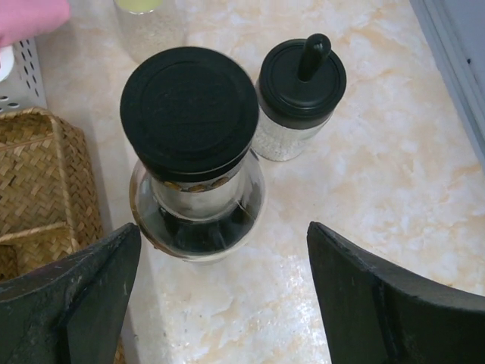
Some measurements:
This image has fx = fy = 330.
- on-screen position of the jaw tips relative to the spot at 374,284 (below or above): Above
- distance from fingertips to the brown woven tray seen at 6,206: 10.6 in
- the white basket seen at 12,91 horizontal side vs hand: Left
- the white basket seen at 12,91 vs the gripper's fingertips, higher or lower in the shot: Higher
